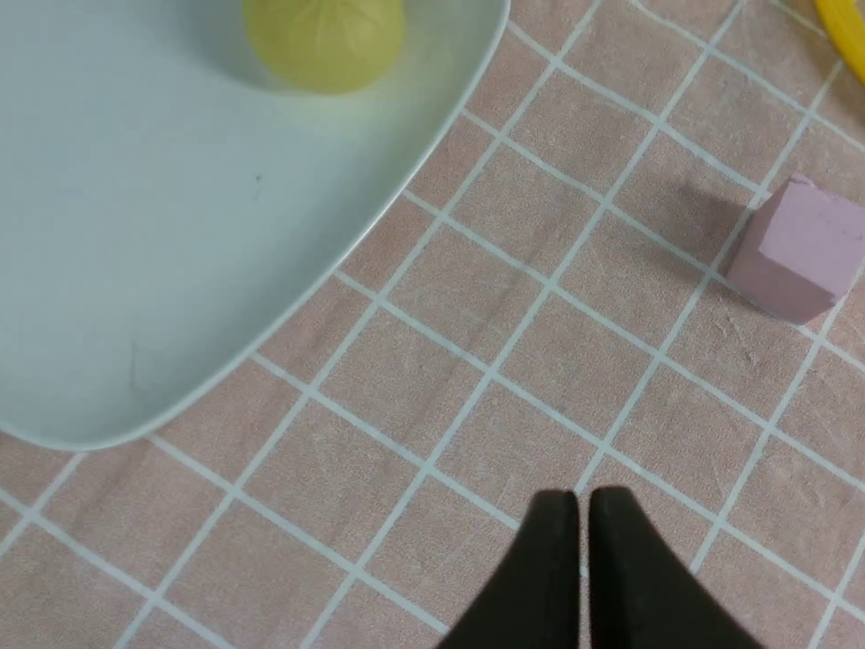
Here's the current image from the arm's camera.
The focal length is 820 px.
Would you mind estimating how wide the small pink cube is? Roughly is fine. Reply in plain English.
The estimated width of the small pink cube is 4 cm.
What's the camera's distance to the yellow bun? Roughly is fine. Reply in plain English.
Looking through the camera, the yellow bun is about 28 cm away.
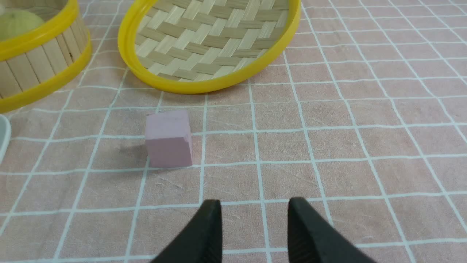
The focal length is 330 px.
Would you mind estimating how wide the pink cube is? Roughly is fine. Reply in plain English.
The estimated width of the pink cube is 4 cm.
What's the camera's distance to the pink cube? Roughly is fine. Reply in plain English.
Looking through the camera, the pink cube is about 26 cm away.
